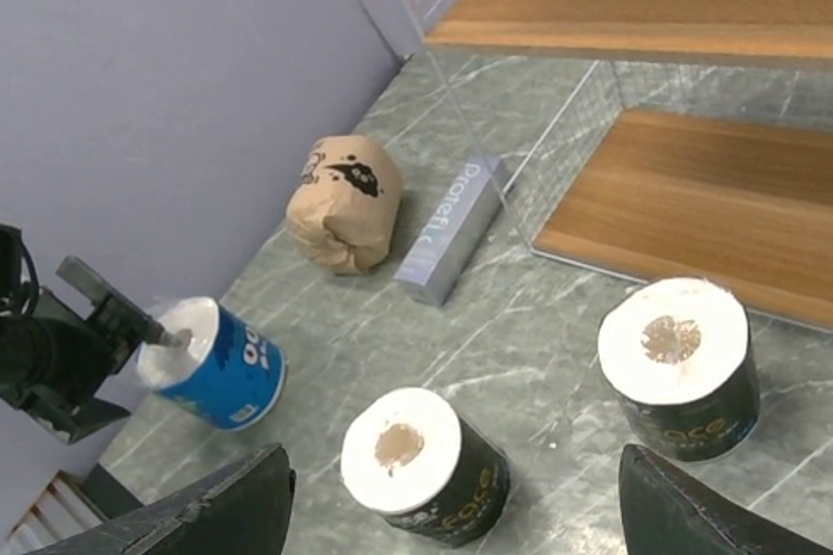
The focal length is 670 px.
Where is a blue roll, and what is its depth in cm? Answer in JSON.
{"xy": [227, 377], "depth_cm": 66.1}
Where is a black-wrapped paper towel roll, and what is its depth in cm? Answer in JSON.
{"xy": [677, 356], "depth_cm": 43.8}
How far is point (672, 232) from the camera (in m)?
0.602
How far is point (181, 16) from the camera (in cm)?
74.2
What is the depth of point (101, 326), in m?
0.579
